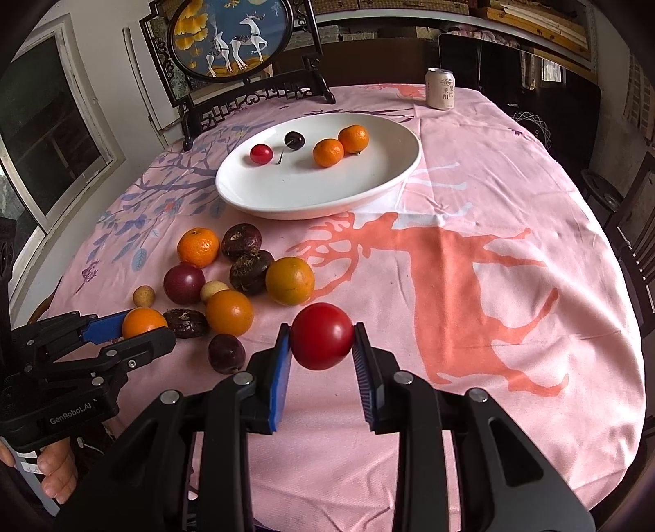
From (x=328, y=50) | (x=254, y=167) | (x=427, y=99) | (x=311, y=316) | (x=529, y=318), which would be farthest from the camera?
(x=328, y=50)

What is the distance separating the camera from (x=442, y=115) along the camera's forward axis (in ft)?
1.212

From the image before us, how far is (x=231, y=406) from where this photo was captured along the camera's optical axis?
0.062 metres

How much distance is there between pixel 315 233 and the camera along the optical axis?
23.3 centimetres

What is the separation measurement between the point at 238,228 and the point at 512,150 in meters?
0.399

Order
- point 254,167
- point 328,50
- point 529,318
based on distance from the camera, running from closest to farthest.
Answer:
point 529,318 < point 254,167 < point 328,50

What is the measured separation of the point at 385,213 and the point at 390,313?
0.348 ft

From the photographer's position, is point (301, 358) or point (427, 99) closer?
point (301, 358)

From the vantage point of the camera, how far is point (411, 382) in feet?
0.237

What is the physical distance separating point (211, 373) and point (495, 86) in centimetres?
289.2

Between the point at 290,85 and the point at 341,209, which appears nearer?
the point at 341,209

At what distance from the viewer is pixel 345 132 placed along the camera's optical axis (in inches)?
11.21

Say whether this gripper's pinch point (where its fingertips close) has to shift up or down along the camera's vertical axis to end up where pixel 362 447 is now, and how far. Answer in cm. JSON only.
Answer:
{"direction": "down", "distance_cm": 6.5}

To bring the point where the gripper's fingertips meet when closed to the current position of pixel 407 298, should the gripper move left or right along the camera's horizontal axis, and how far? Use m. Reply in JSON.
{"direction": "right", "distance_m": 0.061}

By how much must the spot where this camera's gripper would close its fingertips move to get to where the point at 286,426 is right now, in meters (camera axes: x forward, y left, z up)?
(0.001, 0.024, -0.060)

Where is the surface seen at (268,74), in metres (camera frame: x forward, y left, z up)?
(1.006, 0.289, 1.007)

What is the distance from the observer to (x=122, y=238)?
318mm

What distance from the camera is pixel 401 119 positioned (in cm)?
37.1

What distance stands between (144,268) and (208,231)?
119mm

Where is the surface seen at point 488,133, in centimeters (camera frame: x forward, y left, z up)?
(31.3, -27.6, 22.6)

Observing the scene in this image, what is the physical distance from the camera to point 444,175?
0.851ft

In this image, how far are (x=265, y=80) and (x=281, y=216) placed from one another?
50.5 cm

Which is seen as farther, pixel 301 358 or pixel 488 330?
pixel 488 330

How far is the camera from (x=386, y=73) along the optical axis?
2.957 ft

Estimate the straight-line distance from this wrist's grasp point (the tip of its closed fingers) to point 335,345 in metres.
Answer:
0.025

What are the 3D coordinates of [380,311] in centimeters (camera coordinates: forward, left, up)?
(17.7, -4.1, -3.2)

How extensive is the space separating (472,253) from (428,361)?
3.96 inches
